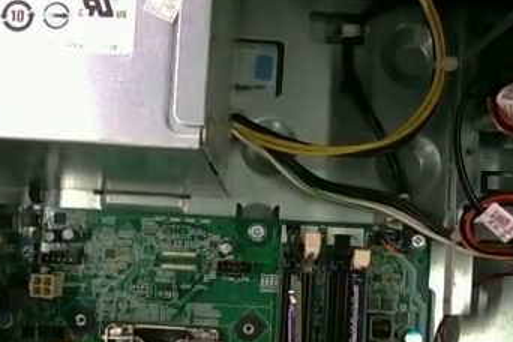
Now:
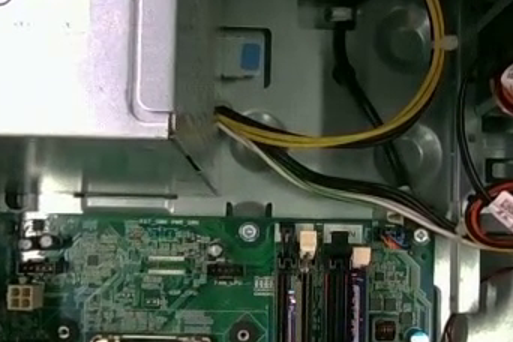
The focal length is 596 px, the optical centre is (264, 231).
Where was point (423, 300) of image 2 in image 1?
[418, 302]
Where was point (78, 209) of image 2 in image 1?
[97, 205]
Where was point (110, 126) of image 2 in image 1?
[147, 137]
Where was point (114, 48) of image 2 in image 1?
[155, 69]
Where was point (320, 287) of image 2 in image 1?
[322, 286]
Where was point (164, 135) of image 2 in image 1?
[195, 146]
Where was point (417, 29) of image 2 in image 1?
[421, 46]
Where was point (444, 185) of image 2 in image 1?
[442, 194]
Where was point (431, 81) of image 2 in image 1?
[431, 99]
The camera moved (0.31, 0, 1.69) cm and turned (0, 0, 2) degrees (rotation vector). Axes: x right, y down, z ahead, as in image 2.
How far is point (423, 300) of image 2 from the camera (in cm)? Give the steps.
Same point in image 1: (418, 302)
Lens distortion: small
Without the rotation = (418, 302) rotated by (0, 0, -2) degrees = (420, 297)
Disparity in x = 420 - 423 = -3 px, too small to triangulate
Depth by eye ≈ 25.2 cm
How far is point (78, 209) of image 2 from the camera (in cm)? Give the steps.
Same point in image 1: (97, 205)
Lens distortion: small
Without the rotation = (97, 205) rotated by (0, 0, -2) degrees = (96, 211)
Disparity in x = 96 - 78 = 18 px
Pixels from centre = 96 - 264 = -168 px
Depth = (focal length × move right - pixels from centre × move ahead) / disparity = (596 × 0.31 - (-168) × 1.69) / 18 = (184.76 - (-283.92)) / 18 = 468.68 / 18 = 26.0 cm
